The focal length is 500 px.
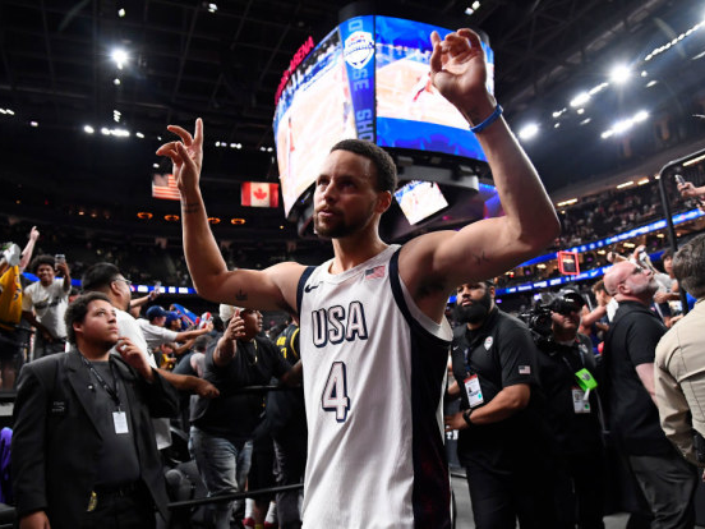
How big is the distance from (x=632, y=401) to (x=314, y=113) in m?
7.92

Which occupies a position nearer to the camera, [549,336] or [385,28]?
[549,336]

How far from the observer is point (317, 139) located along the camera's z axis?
9.53 m

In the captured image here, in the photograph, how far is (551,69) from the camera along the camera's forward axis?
1618 centimetres

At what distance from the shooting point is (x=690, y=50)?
57.5 ft

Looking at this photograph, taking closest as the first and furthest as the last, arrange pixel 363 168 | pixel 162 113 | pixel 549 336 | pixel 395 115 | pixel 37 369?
pixel 363 168
pixel 37 369
pixel 549 336
pixel 395 115
pixel 162 113

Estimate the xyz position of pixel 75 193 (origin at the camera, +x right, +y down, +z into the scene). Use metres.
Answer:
(-15.99, -4.10, 28.51)

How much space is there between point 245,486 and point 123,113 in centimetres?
1994

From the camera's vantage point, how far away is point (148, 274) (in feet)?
101

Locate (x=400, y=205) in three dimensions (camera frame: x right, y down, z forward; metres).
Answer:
(1.15, -1.43, 11.95)

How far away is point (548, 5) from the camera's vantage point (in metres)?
13.4

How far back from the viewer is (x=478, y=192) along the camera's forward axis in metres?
10.6

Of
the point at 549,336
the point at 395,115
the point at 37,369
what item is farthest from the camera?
the point at 395,115

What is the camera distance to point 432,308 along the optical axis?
1.52 metres

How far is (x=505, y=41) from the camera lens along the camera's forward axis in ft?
48.8

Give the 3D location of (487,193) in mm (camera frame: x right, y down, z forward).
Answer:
(3270, -1720, 12074)

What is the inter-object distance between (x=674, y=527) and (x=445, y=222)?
1255 cm

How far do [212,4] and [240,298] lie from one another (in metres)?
14.4

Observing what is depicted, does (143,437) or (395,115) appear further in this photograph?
(395,115)

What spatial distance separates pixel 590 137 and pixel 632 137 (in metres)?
2.10

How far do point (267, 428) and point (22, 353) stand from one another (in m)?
3.74

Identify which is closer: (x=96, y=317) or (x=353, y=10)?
(x=96, y=317)

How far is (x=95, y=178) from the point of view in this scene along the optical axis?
29530mm
